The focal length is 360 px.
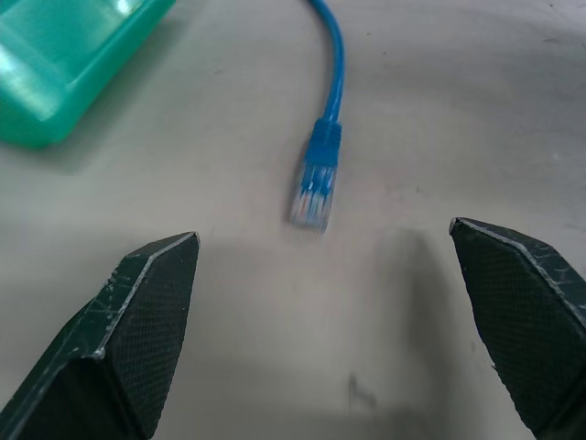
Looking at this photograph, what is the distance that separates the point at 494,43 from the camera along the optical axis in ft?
0.54

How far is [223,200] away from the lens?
0.11 meters

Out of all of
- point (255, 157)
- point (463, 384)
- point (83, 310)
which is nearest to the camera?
point (83, 310)

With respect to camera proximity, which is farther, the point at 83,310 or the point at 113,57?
the point at 113,57

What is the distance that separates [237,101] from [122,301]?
0.10m

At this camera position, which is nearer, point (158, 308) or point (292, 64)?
point (158, 308)

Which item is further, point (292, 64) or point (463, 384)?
point (292, 64)

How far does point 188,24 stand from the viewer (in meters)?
0.17

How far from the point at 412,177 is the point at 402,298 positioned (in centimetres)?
4.3

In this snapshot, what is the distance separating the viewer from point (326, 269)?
0.338 feet

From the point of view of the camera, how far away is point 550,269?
0.07 metres

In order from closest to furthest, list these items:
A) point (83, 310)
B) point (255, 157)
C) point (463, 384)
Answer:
point (83, 310) → point (463, 384) → point (255, 157)

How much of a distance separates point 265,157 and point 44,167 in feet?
0.24

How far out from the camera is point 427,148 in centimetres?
12.8

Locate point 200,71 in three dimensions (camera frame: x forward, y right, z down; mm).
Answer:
(147, -38, -61)

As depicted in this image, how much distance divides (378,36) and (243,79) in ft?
0.22

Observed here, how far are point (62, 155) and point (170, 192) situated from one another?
4.1 cm

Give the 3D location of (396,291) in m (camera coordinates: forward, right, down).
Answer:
(0.101, 0.029, 0.020)

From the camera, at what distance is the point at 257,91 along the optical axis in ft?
0.46

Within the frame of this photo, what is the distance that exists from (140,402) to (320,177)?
77mm

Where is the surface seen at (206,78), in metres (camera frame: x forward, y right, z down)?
(0.144, -0.035, -0.057)

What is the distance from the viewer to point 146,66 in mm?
147

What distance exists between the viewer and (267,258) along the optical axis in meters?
0.10
